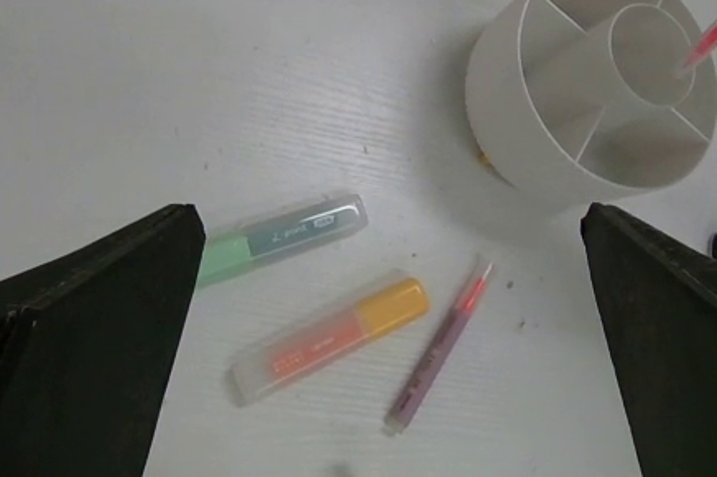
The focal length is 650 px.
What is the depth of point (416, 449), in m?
0.379
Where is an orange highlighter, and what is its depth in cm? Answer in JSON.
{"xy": [290, 356], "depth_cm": 35.4}
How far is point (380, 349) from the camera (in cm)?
38.5
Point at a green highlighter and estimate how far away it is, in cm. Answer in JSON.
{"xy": [275, 237], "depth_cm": 36.3}
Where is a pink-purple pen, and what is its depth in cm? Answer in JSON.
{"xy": [421, 377], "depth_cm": 38.5}
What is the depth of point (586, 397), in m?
0.429
